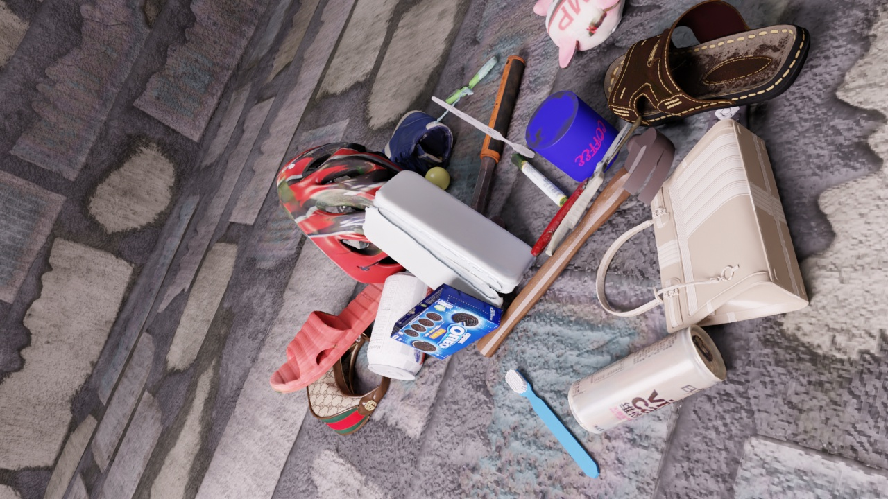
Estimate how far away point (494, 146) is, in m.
0.94
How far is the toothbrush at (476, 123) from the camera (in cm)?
83.5
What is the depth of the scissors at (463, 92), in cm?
104.3
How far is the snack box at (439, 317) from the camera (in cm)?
78.7
